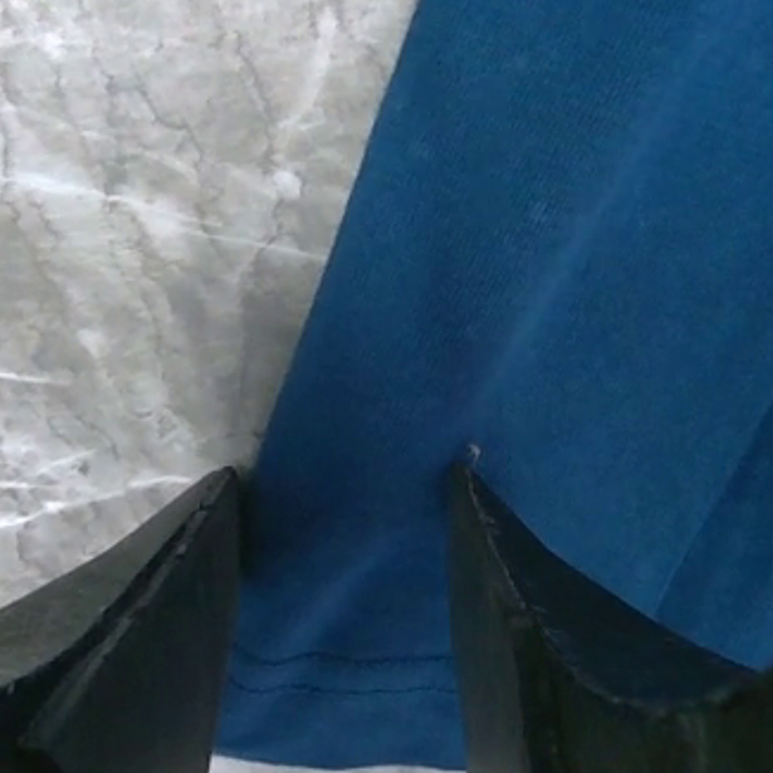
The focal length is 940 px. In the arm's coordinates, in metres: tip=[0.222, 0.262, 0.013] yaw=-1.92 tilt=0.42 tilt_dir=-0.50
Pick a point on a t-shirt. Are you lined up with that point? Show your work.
T-shirt: pixel (736, 167)
Spot straight below the gripper: (339, 490)
Error right in the picture ≈ 0.056 m
Error up in the picture ≈ 0.051 m
Picture right, in the arm's axes = (cos(yaw), sin(yaw)) = (cos(-1.92), sin(-1.92)) = (-0.342, -0.940)
Picture up, in the arm's axes = (-sin(yaw), cos(yaw)) = (0.940, -0.342)
Move = error right × picture right + error up × picture up = 0.056 × (-0.342, -0.940) + 0.051 × (0.940, -0.342) = (0.029, -0.070) m
Target = tip + move = (0.222, 0.262) + (0.029, -0.070) = (0.251, 0.192) m
Distance to move = √(0.029² + (-0.070)²) = 0.076 m
Lined up (within 0.02 m)? 0.076 ≥ 0.02, so no
